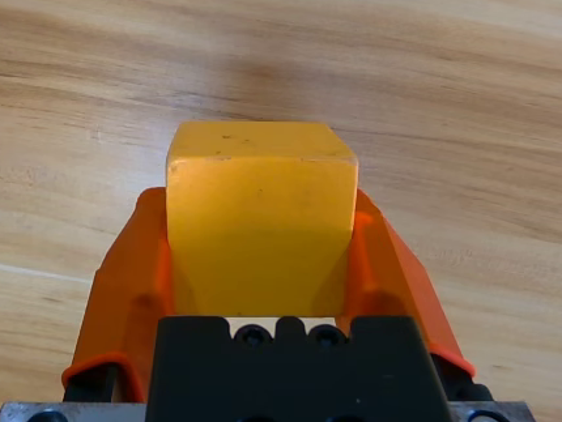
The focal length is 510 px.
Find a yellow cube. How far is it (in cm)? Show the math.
Position in the image: (262, 192)
Edge pixels: (167, 218), (352, 218)
Size in pixels = 352 - 167 = 185 px
True size: about 4.2 cm
Distance = focal length * true size / size in pixels = 510 * 4.2 / 185 = 11.6 cm
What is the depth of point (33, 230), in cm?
25.6
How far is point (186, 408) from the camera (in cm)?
6.6
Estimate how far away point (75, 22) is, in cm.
22.9
